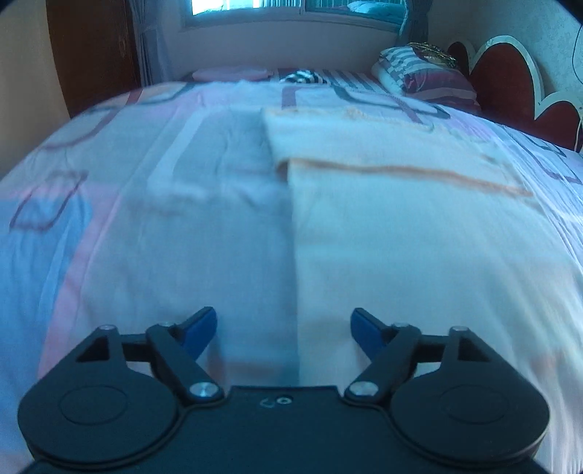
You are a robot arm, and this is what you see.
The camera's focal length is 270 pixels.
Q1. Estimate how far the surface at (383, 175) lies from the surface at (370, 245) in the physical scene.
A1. 10.6 cm

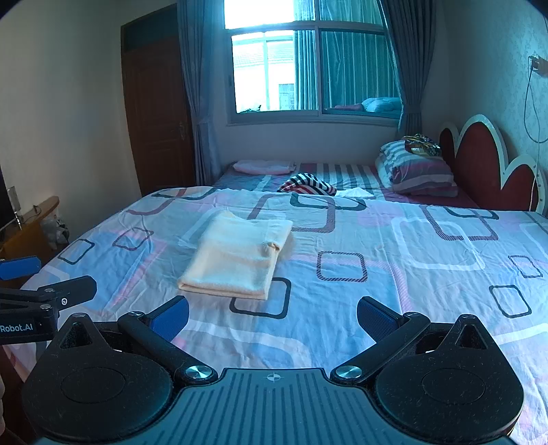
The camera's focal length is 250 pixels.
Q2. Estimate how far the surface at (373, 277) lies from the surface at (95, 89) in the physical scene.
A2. 291.1 cm

